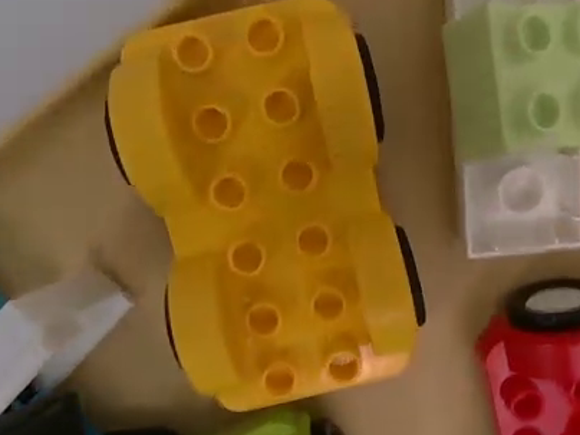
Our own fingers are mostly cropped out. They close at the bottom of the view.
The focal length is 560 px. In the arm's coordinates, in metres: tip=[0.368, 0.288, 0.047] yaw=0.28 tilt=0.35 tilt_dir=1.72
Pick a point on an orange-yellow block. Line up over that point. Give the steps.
Orange-yellow block: pixel (241, 115)
Where the gripper would land: (344, 333)
Gap right in the picture ≈ -0.024 m
Gap up in the picture ≈ 0.053 m
Picture right, in the arm's axes = (cos(yaw), sin(yaw)) = (cos(0.28), sin(0.28)) = (0.961, 0.276)
Picture up, in the arm's axes = (-sin(yaw), cos(yaw)) = (-0.276, 0.961)
Move = gap right × picture right + gap up × picture up = -0.024 × (0.961, 0.276) + 0.053 × (-0.276, 0.961) = (-0.038, 0.044) m
Goal = tip + move = (0.368, 0.288) + (-0.038, 0.044) = (0.330, 0.332) m
Distance to move = √((-0.038)² + 0.044²) = 0.058 m
Lined up before the move (within 0.02 m)? 0.058 ≥ 0.02, so no
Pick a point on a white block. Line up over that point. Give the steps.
White block: pixel (43, 330)
Where the gripper would land: (344, 333)
Gap right in the picture ≈ -0.068 m
Gap up in the picture ≈ 0.005 m
Picture right, in the arm's axes = (cos(yaw), sin(yaw)) = (cos(0.28), sin(0.28)) = (0.961, 0.276)
Picture up, in the arm's axes = (-sin(yaw), cos(yaw)) = (-0.276, 0.961)
Move = gap right × picture right + gap up × picture up = -0.068 × (0.961, 0.276) + 0.005 × (-0.276, 0.961) = (-0.067, -0.014) m
Goal = tip + move = (0.368, 0.288) + (-0.067, -0.014) = (0.301, 0.274) m
Distance to move = √((-0.067)² + (-0.014)²) = 0.068 m
Lined up before the move (within 0.02 m)? 0.068 ≥ 0.02, so no
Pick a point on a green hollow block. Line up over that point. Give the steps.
Green hollow block: pixel (529, 65)
Where the gripper would land: (344, 333)
Gap right in the picture ≈ 0.041 m
Gap up in the picture ≈ 0.064 m
Picture right, in the arm's axes = (cos(yaw), sin(yaw)) = (cos(0.28), sin(0.28)) = (0.961, 0.276)
Picture up, in the arm's axes = (-sin(yaw), cos(yaw)) = (-0.276, 0.961)
Move = gap right × picture right + gap up × picture up = 0.041 × (0.961, 0.276) + 0.064 × (-0.276, 0.961) = (0.022, 0.073) m
Goal = tip + move = (0.368, 0.288) + (0.022, 0.073) = (0.390, 0.361) m
Distance to move = √(0.022² + 0.073²) = 0.076 m
Lined up before the move (within 0.02 m)? 0.076 ≥ 0.02, so no
